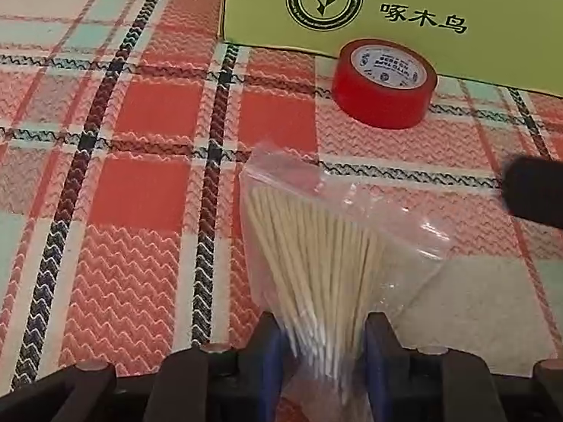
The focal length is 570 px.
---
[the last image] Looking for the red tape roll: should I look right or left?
right
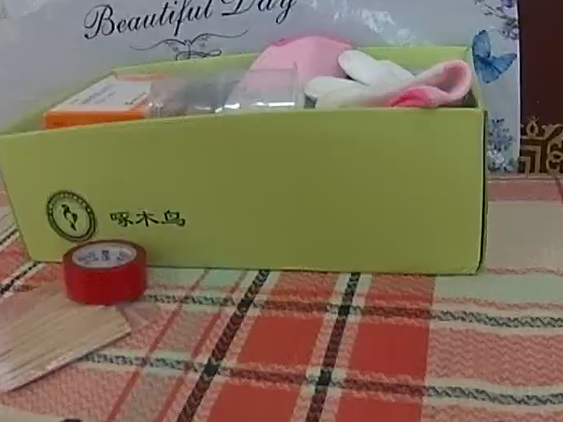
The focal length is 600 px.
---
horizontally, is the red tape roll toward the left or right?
left
